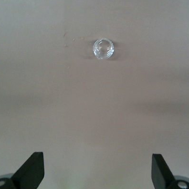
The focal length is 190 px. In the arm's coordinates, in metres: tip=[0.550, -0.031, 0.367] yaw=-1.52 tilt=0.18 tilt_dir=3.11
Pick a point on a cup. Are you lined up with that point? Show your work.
Cup: pixel (103, 49)
Going straight down, the gripper lands at: (108, 73)
Gap right in the image ≈ -0.012 m
Gap up in the image ≈ 0.065 m
Image right, in the arm's axes = (cos(yaw), sin(yaw)) = (cos(-1.52), sin(-1.52)) = (0.051, -0.999)
Image up, in the arm's axes = (-sin(yaw), cos(yaw)) = (0.999, 0.051)
Move = gap right · image right + gap up · image up = -0.012 · (0.051, -0.999) + 0.065 · (0.999, 0.051) = (0.064, 0.015) m
Target = tip + move = (0.550, -0.031) + (0.064, 0.015) = (0.614, -0.016) m
Length of the move = √(0.064² + 0.015²) = 0.066 m
Lined up (within 0.02 m)? 0.066 ≥ 0.02, so no
